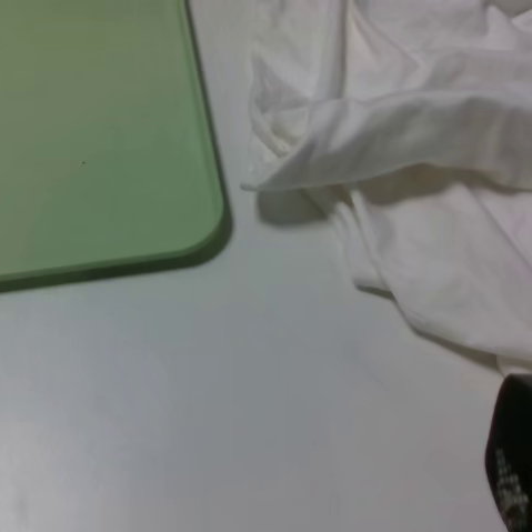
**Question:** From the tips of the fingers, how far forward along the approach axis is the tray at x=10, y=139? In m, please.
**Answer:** roughly 0.279 metres

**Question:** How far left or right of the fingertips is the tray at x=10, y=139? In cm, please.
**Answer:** left: 9.9 centimetres

